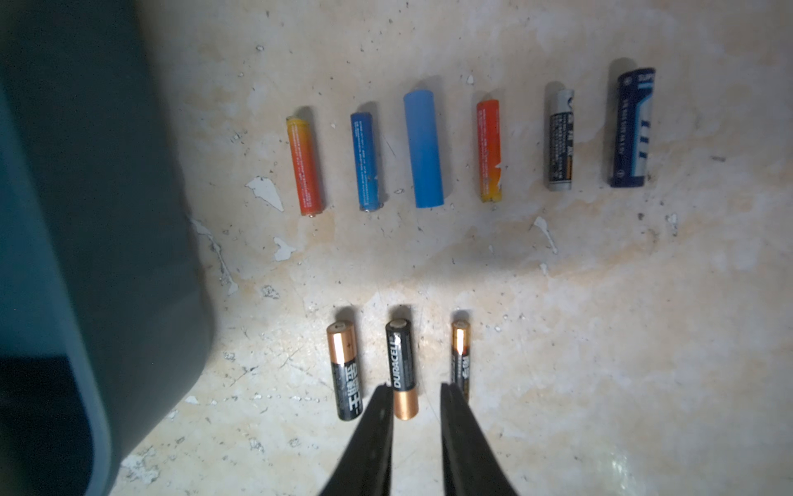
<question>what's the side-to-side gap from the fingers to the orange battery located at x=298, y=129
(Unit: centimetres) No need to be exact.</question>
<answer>5 cm left</answer>
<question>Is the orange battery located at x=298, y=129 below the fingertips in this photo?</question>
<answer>no</answer>
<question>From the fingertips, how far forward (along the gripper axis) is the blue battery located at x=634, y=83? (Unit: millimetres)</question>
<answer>approximately 76 mm</answer>
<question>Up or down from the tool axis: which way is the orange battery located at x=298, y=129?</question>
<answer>up</answer>
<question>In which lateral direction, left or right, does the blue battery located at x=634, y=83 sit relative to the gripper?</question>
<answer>right</answer>
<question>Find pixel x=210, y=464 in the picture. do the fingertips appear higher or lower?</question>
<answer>higher</answer>
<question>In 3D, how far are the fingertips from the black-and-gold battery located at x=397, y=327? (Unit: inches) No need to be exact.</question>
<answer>approximately 2 in</answer>
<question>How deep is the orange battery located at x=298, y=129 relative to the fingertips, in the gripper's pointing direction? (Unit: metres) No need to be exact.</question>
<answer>approximately 0.07 m</answer>
